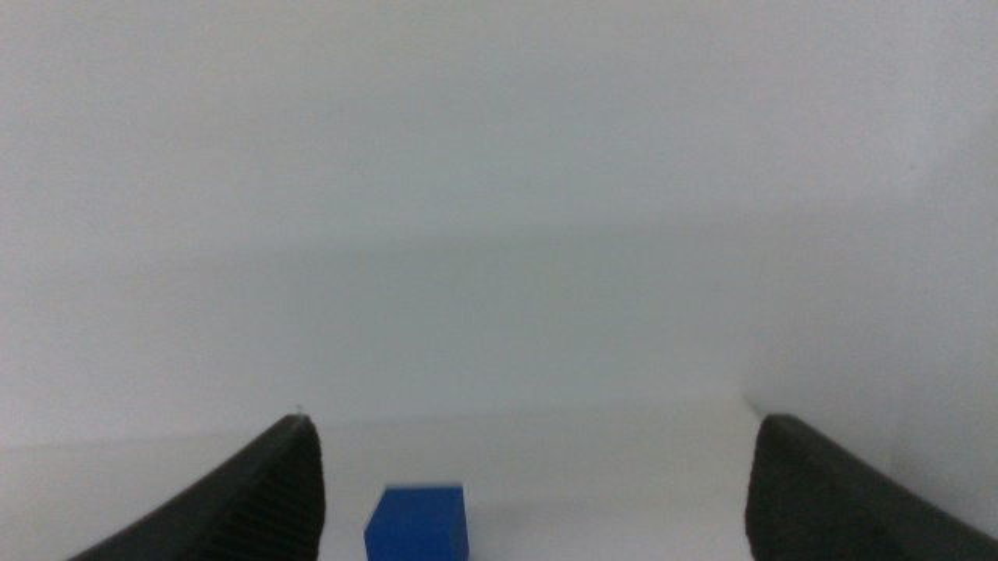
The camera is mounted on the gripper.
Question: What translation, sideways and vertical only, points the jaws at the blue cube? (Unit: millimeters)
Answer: left: 53 millimeters, down: 202 millimeters

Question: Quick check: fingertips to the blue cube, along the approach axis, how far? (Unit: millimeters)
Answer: 234 millimeters

